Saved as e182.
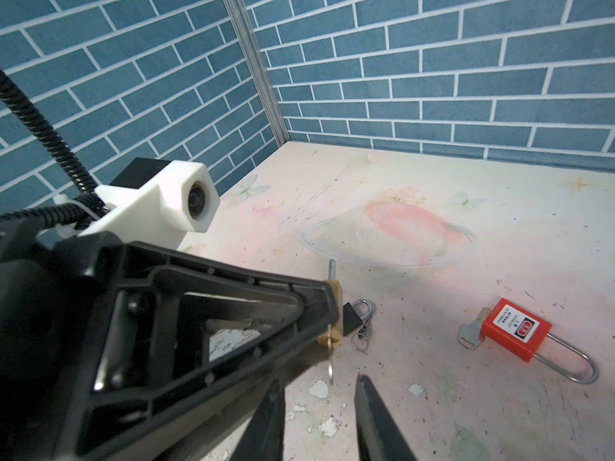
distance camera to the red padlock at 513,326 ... 247 mm.
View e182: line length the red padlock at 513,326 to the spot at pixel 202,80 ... 735 mm.
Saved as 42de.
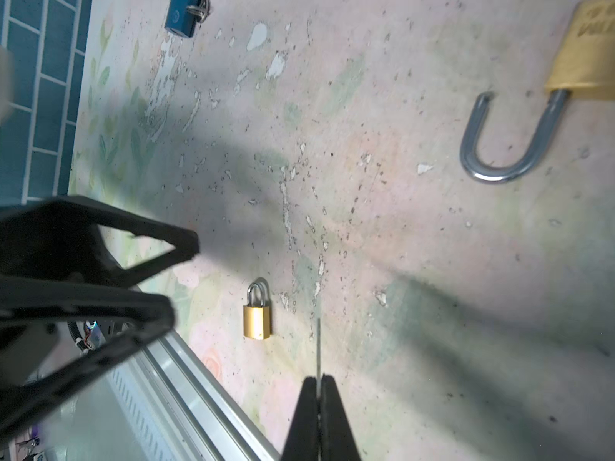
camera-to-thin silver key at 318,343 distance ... 153 mm.
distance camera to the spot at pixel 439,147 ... 119 mm.
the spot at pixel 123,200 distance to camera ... 347 mm.
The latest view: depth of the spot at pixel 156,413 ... 261 mm.
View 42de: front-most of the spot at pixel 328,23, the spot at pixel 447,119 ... The spot at pixel 447,119.
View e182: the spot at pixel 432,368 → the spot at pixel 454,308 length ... 74 mm.
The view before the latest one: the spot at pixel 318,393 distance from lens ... 278 mm.
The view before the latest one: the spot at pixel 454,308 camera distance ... 297 mm.
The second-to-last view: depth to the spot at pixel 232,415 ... 97 mm.
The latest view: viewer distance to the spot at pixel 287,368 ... 165 mm.
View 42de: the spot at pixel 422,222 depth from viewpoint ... 121 mm.
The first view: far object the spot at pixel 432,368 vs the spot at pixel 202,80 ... The spot at pixel 202,80.
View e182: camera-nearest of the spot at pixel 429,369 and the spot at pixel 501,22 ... The spot at pixel 429,369.
